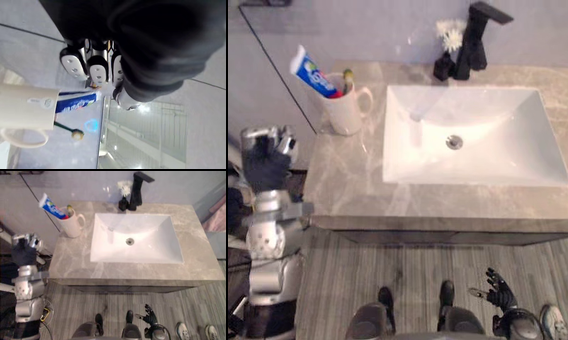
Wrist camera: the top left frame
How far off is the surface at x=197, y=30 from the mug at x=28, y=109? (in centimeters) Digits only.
12.6
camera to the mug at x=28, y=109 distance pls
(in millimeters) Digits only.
89
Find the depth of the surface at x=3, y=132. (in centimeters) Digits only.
13.4
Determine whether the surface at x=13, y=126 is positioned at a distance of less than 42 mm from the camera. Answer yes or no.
no
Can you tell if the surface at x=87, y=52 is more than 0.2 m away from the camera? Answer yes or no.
no
